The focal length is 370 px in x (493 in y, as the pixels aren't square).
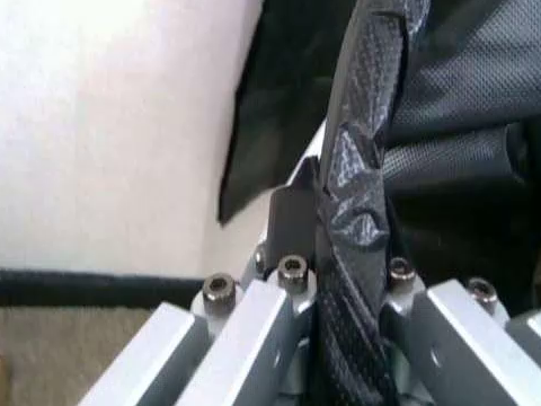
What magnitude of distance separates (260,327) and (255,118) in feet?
0.846

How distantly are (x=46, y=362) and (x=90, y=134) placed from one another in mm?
232

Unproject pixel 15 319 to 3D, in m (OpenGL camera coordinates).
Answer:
(-0.316, -0.108, -0.478)

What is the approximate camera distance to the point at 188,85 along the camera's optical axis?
0.365m

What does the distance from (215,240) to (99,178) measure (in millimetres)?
152

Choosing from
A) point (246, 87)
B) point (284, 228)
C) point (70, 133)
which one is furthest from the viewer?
point (70, 133)

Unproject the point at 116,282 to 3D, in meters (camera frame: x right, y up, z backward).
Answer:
(-0.200, -0.078, -0.497)

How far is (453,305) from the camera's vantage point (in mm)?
75

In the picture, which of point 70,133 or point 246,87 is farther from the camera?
point 70,133

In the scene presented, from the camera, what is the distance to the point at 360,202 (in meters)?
0.093

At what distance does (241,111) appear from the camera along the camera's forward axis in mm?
308

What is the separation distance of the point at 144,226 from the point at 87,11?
0.660 ft

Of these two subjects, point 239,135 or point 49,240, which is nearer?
point 239,135

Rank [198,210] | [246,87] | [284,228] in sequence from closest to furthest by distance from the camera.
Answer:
[284,228] < [246,87] < [198,210]

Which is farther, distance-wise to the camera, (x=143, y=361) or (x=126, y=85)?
(x=126, y=85)

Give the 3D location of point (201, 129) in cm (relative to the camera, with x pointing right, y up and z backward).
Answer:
(-7.3, 5.9, -39.5)

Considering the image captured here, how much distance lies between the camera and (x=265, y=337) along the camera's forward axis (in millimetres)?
73

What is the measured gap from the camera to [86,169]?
1.306 ft

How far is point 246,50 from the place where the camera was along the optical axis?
0.356 metres

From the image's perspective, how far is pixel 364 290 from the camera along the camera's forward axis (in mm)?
87

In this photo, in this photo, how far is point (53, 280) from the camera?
47.5 centimetres
